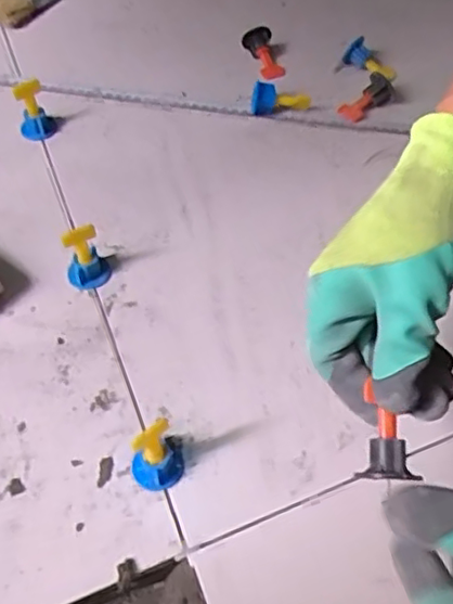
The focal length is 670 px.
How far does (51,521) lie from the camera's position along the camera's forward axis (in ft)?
1.425

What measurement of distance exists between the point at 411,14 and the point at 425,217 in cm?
50.5

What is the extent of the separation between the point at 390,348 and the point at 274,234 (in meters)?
0.246

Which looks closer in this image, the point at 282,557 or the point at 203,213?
the point at 282,557

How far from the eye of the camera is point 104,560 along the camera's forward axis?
42.2 cm

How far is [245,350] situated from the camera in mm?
503

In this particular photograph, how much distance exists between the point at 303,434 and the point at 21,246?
274 millimetres

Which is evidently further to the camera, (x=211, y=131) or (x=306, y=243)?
(x=211, y=131)

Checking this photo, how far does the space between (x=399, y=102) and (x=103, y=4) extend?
366 millimetres

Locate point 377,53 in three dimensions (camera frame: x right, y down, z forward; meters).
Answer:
(0.161, -0.265, 0.697)

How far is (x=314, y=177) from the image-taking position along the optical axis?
1.992ft

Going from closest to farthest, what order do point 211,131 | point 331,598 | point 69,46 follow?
point 331,598
point 211,131
point 69,46

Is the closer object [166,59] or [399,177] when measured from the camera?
[399,177]

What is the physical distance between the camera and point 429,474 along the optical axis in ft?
1.480

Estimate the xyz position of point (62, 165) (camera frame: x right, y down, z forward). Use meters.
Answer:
(-0.148, -0.124, 0.607)

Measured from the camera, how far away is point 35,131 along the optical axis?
62.4 centimetres

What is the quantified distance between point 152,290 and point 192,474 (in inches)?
6.01

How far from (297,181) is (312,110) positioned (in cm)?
9.4

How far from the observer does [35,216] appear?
0.572 metres

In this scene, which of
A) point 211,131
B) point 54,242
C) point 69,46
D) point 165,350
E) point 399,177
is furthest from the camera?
point 69,46

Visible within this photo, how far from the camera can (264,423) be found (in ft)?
1.537

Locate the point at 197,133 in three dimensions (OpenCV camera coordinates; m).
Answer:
(-0.027, -0.159, 0.627)

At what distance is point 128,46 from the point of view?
746mm
